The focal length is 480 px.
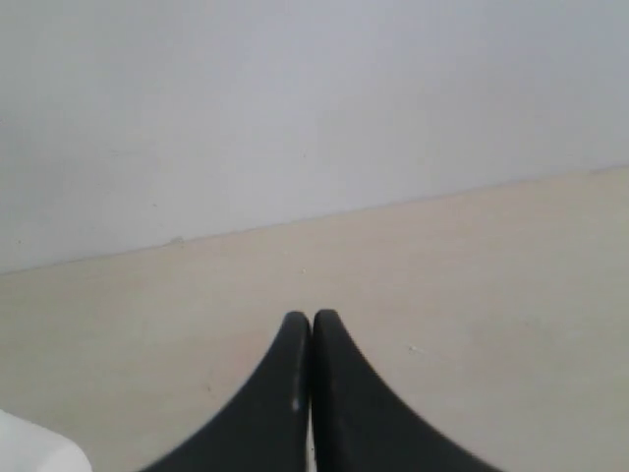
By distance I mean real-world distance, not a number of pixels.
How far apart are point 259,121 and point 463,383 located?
1.351ft

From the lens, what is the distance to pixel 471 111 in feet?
2.148

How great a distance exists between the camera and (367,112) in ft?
2.128

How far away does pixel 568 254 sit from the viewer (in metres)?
0.545

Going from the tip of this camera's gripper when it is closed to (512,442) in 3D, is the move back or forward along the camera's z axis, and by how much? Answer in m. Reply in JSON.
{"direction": "forward", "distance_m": 0.225}

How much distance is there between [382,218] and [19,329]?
497 mm

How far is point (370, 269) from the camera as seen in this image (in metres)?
0.588

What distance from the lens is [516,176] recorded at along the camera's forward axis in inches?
27.69

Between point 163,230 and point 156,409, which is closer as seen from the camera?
point 156,409

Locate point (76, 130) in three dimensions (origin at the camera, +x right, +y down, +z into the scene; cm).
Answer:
(-31.7, -11.4, 65.4)

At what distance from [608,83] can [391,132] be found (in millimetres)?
291

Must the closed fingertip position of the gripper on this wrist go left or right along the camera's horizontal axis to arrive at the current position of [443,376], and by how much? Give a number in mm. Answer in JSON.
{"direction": "right", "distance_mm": 111}

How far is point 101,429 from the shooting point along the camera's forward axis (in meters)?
0.430

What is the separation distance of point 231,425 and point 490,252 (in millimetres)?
553

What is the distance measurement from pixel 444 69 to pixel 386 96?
8.0 centimetres

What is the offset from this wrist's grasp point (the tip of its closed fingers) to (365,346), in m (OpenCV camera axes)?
(0.050, 0.093, 0.343)

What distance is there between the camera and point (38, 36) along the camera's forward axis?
596mm

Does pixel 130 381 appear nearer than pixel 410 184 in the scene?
Yes

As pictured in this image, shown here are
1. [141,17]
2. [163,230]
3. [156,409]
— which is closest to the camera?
[156,409]

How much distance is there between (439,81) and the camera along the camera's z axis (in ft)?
2.079

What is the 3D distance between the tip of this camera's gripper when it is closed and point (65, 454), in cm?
33.2

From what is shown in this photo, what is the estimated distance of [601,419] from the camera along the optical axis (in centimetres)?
34.9

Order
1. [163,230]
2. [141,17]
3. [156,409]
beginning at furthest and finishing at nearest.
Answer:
[163,230] > [141,17] > [156,409]

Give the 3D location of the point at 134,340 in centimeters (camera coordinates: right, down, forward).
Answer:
(-19.9, 14.0, 54.3)

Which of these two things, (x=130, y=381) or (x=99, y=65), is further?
(x=99, y=65)

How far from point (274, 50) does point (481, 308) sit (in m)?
0.387

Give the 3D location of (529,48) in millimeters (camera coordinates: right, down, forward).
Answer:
(274, -211, 620)
